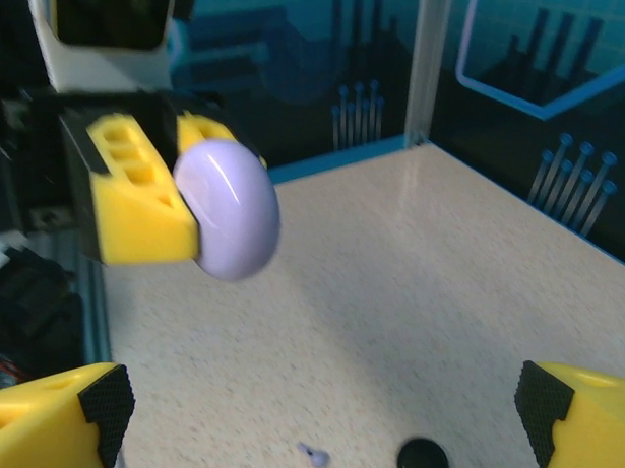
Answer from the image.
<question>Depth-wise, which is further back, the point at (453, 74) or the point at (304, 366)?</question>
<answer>point at (453, 74)</answer>
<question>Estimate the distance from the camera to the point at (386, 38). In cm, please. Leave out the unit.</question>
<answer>79.5</answer>
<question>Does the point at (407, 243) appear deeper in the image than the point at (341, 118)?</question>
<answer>No.</answer>
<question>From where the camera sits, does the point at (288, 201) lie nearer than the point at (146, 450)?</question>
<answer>No.</answer>
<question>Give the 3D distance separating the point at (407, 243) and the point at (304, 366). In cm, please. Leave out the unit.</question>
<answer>27.3</answer>
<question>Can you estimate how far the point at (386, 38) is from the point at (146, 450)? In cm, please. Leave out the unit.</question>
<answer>79.5</answer>
